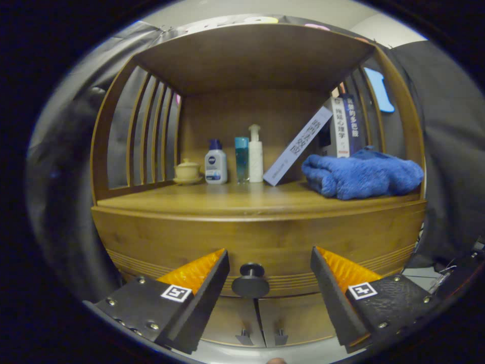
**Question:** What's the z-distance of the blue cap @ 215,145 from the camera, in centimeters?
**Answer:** around 44.7 centimeters

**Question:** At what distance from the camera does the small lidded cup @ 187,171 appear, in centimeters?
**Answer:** around 44.4 centimeters

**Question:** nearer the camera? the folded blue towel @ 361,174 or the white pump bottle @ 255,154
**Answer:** the folded blue towel

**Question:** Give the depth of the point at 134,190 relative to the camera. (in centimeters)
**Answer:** around 30.9 centimeters

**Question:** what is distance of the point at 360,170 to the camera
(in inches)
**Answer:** around 6.3 inches

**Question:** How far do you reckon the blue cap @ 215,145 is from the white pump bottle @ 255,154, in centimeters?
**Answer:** around 11.7 centimeters

